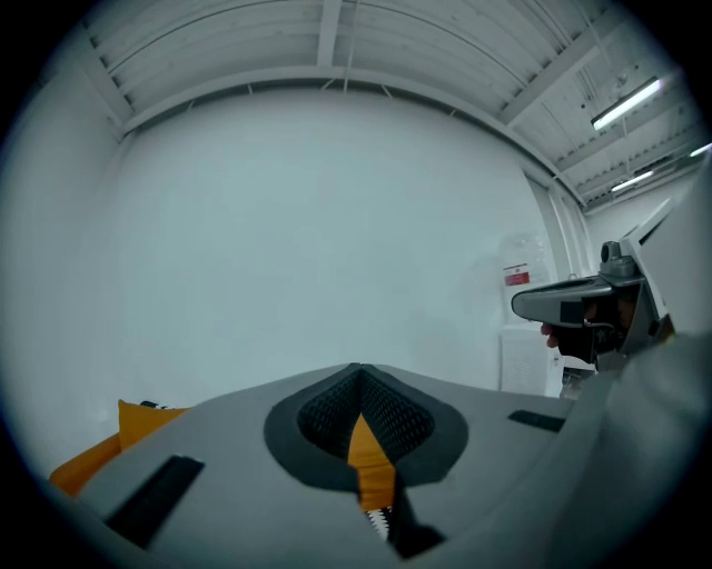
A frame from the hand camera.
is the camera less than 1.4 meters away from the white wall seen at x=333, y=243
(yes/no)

yes

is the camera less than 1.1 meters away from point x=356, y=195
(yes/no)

yes

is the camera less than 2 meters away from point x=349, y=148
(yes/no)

yes

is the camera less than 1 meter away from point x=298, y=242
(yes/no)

yes

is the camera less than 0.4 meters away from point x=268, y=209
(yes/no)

no

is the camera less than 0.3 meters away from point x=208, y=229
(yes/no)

no

